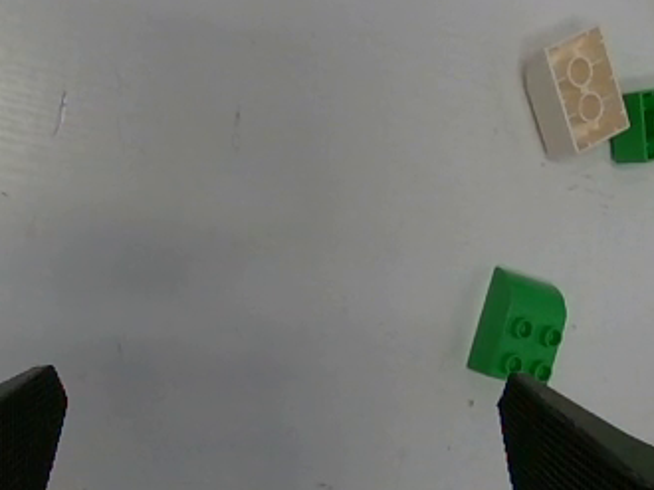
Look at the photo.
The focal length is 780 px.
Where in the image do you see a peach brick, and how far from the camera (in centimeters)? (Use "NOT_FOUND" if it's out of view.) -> (573,94), 32.5 cm
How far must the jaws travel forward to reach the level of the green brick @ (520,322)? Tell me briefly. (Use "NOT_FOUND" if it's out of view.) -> The along-axis distance from the fingertips to the green brick @ (520,322) works out to 12.1 cm.
